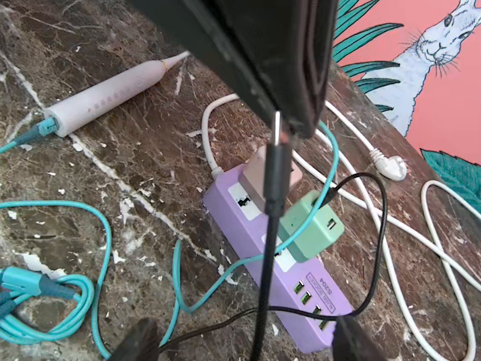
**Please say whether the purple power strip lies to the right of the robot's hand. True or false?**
true

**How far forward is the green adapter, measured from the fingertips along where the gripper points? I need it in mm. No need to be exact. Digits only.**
121

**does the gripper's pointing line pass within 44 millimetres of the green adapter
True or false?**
false

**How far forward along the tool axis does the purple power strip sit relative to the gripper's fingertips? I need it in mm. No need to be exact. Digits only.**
124

